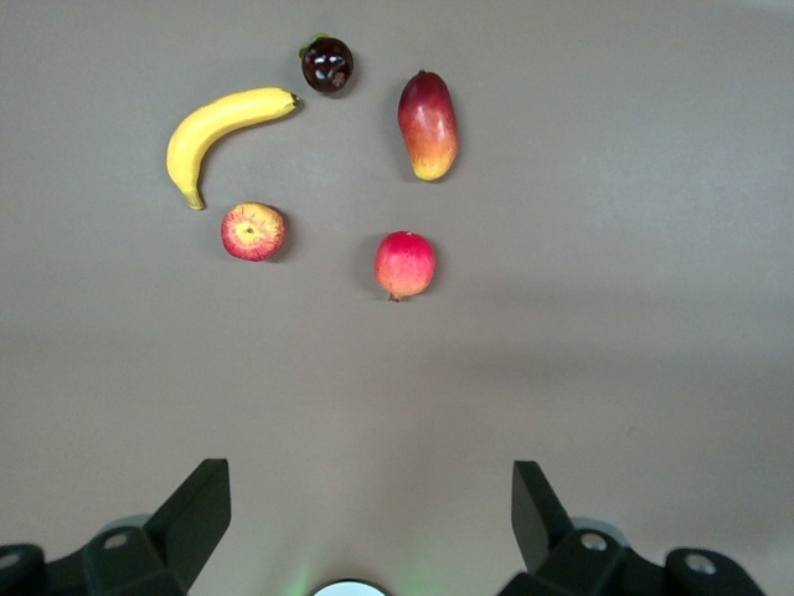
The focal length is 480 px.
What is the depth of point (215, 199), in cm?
61.9
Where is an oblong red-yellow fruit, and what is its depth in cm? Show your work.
Location: (426, 112)
Edge pixels: (416, 74), (441, 177)
Span in pixels = √((441 - 416)² + (177 - 74)²) = 106 px
Real span ≈ 11.9 cm
Distance from the camera = focal length × real span / span in pixels = 480 × 11.9 / 106 = 53.9 cm
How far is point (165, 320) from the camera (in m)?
0.646
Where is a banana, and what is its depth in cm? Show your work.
Location: (254, 106)
Edge pixels: (175, 184), (263, 88)
Span in pixels = √((263 - 175)² + (184 - 88)²) = 130 px
Real span ≈ 15.8 cm
Distance from the camera = focal length × real span / span in pixels = 480 × 15.8 / 130 = 58.3 cm
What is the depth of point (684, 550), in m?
0.100
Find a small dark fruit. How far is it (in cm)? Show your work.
Location: (326, 58)
Edge pixels: (307, 44), (345, 82)
Span in pixels = √((345 - 307)² + (82 - 44)²) = 54 px
Real span ≈ 5.8 cm
Distance from the camera = focal length × real span / span in pixels = 480 × 5.8 / 54 = 51.6 cm
